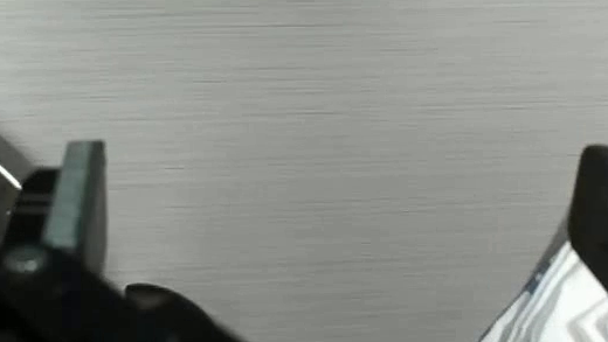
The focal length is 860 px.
**The spot at pixel (202, 71) and the spot at pixel (97, 290): which one is nearer to the camera?**
spot at pixel (97, 290)

**What's the depth to the spot at pixel (407, 113) in centimeters? Number only.**
55.7

**Give me the direct distance from the spot at pixel (418, 250) to the spot at pixel (593, 138). Measure in centimeters. Number only.**
13.5

**Depth-wise, the spot at pixel (593, 138) or the spot at pixel (45, 140): which comes first?**
spot at pixel (45, 140)

**Tell me how far into the scene the spot at pixel (254, 97) sits, measured from the camera. Measure in centimeters. Number only.**
53.1

